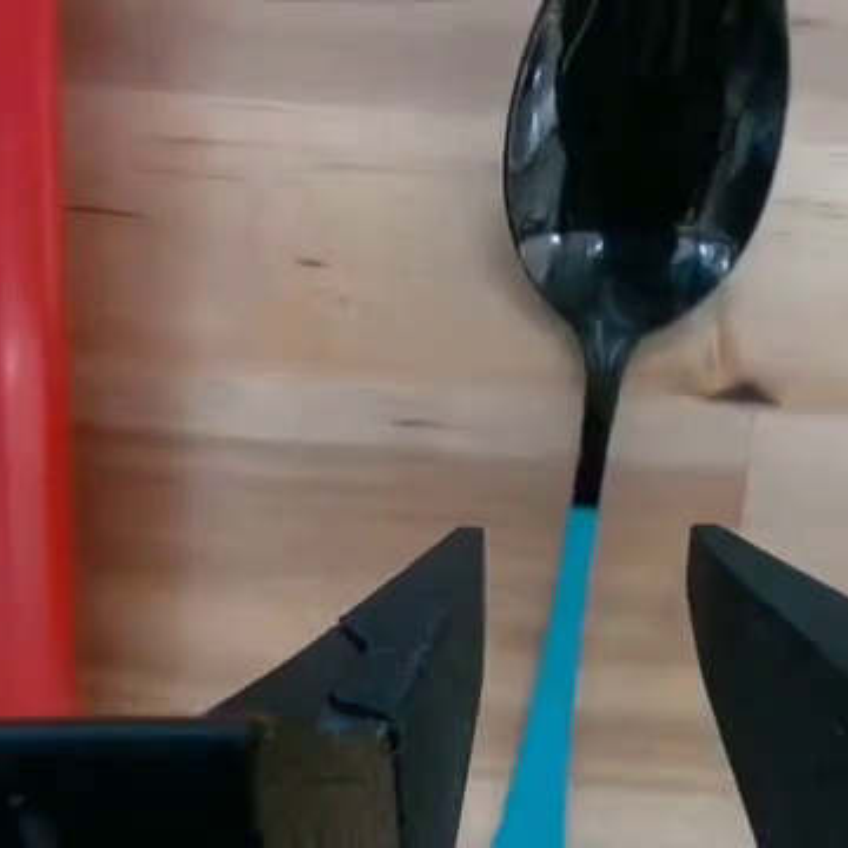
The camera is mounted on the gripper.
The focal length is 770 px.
How far is the spoon seen at (646, 109) from my fingertips? A rough figure will do. About 7 cm
Distance of the blue handle from the gripper fingertips? A rough figure will do. About 7 cm
